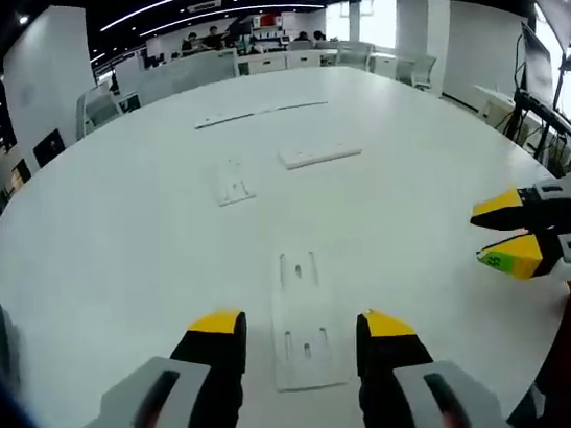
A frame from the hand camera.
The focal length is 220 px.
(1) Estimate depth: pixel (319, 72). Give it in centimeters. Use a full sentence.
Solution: The picture puts pixel (319, 72) at a depth of 81.2 cm.
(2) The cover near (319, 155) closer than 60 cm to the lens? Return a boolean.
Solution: true
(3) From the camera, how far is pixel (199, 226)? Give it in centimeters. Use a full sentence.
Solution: From the viewpoint of this photo, pixel (199, 226) is 20.9 cm away.
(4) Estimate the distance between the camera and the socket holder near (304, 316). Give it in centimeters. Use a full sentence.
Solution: From the viewpoint of this photo, the socket holder near (304, 316) is 13.9 cm away.
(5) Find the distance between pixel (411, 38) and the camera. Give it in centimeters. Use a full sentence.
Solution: The estimated depth of pixel (411, 38) from the camera is 258.2 cm.
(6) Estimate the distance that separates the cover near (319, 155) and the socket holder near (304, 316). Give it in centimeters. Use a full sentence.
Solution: The distance from the cover near (319, 155) to the socket holder near (304, 316) is 20.8 cm.
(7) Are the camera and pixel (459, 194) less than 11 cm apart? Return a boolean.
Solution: false
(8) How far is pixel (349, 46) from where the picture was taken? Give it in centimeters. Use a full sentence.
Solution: The distance between the lens and pixel (349, 46) is 199.1 cm.
